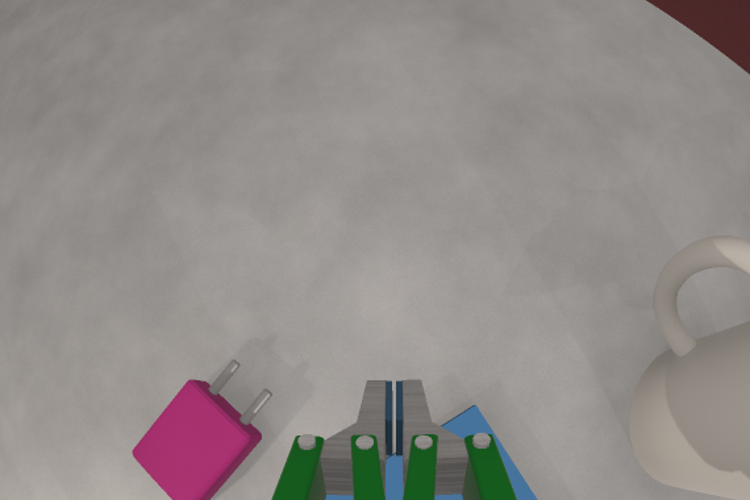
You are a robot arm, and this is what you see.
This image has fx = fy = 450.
Operator check: the plug at pixel x=199, y=441 left or right of TCP?
Options: right | left
Answer:
left
Operator check: the spot at x=155, y=5 left or right of TCP?
Options: left | right
Answer:
left
Operator check: the spot at x=453, y=225 left or right of TCP?
Options: left | right
Answer:
right
